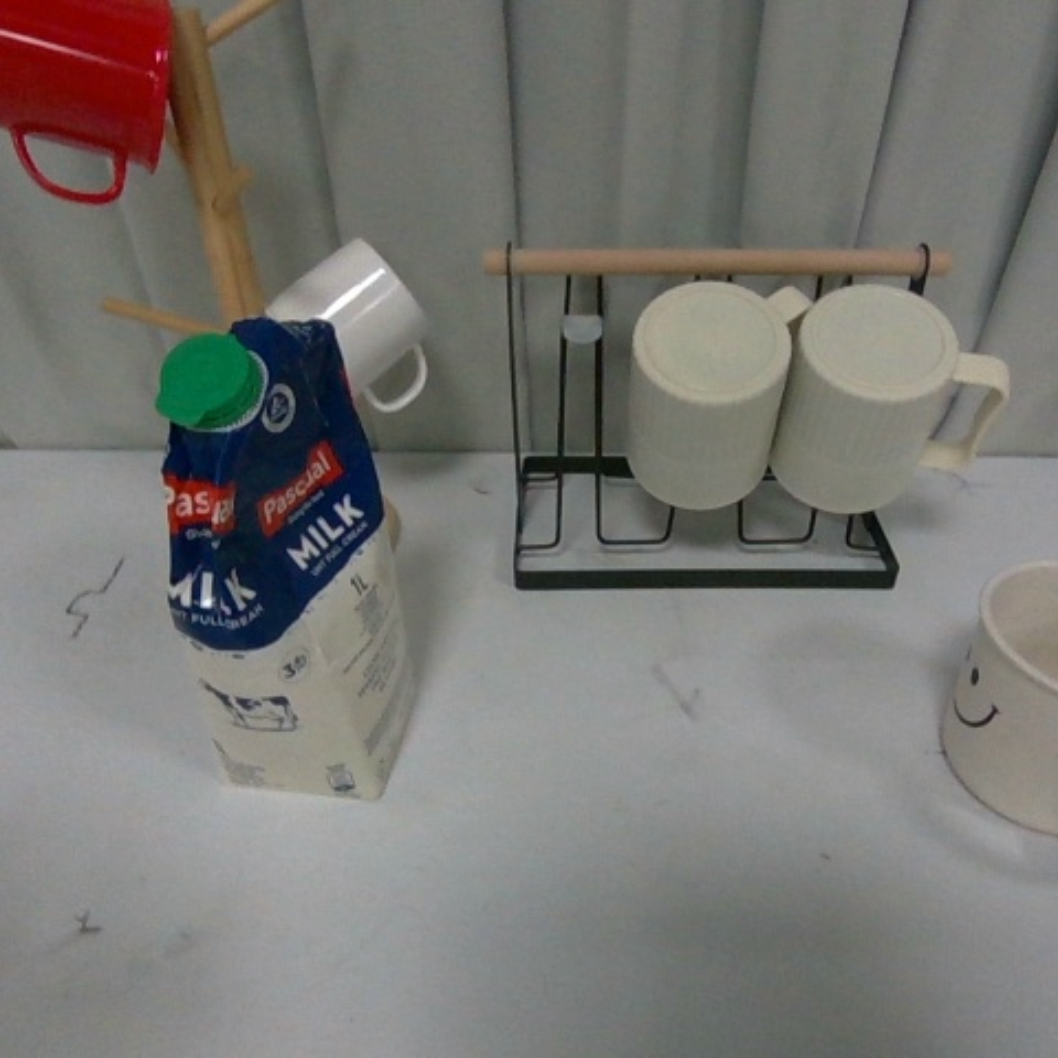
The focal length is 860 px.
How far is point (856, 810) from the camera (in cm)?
38.7
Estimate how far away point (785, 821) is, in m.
0.40
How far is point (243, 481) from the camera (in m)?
0.29
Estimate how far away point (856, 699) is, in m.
0.46
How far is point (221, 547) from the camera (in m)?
0.29
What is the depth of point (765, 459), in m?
0.47
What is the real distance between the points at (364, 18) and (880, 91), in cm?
27.1
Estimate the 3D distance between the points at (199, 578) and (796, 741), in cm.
29.3
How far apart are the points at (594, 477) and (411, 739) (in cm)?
18.8
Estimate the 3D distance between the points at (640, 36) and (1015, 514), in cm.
39.3
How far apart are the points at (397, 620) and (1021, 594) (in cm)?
28.2
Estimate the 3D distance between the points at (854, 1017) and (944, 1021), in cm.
3.4
